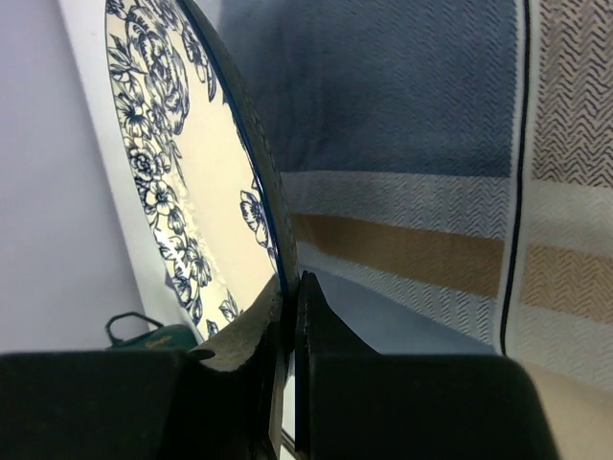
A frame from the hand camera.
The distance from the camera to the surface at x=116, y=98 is 24.8 cm.
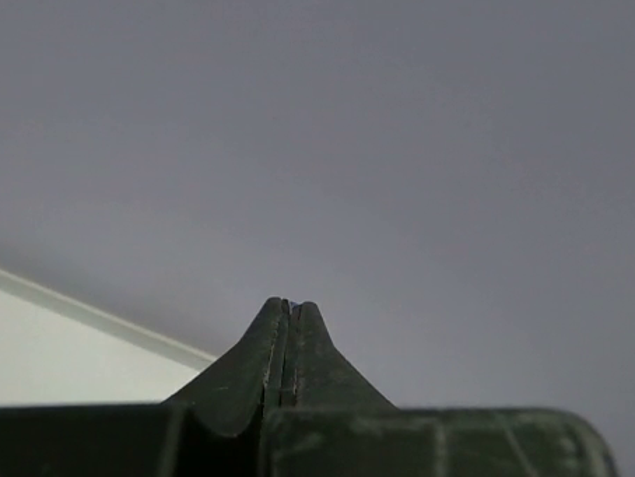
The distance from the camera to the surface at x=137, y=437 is 3.4 cm.
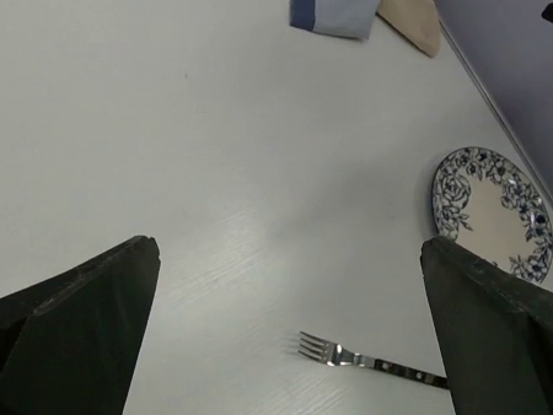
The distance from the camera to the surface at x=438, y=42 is 74.8 cm.
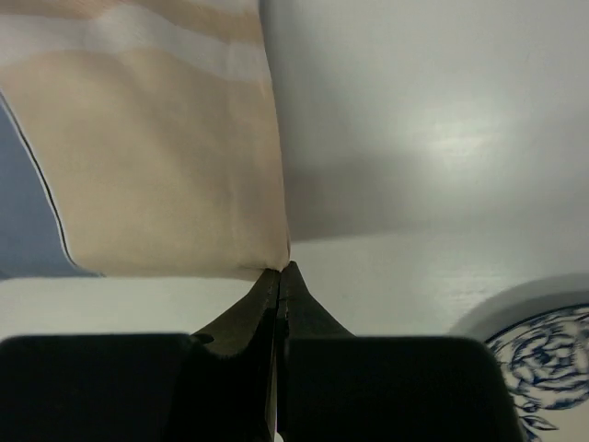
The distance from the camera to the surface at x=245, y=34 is 17.7 cm.
